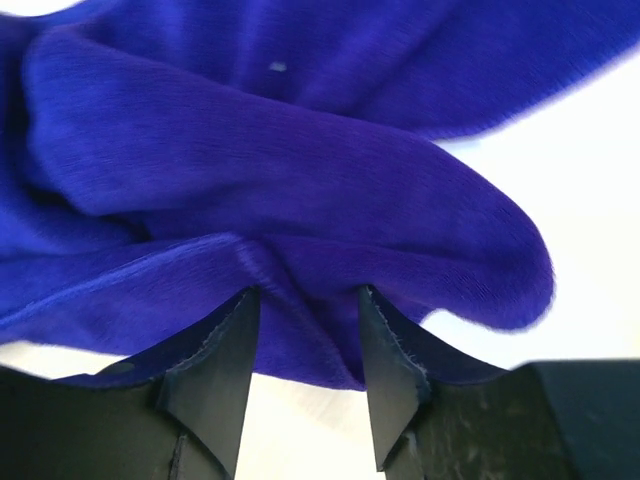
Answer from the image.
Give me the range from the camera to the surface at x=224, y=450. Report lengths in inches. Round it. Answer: 4
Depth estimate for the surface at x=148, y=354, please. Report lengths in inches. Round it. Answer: 3
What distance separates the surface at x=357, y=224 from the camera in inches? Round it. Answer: 6
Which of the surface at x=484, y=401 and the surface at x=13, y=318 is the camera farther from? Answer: surface at x=13, y=318
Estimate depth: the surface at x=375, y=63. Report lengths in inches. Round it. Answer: 6
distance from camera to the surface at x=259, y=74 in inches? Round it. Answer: 6
